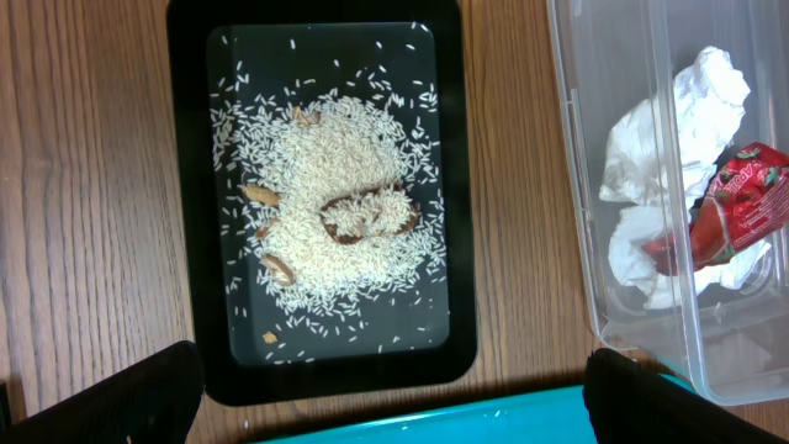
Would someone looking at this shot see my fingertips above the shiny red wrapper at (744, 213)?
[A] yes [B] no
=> B
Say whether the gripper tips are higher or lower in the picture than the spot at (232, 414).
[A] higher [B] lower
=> A
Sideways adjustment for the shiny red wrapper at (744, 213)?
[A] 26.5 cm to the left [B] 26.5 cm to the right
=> B
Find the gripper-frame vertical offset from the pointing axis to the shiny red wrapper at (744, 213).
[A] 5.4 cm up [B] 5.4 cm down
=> B
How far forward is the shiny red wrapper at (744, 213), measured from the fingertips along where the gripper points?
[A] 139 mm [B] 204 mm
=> B
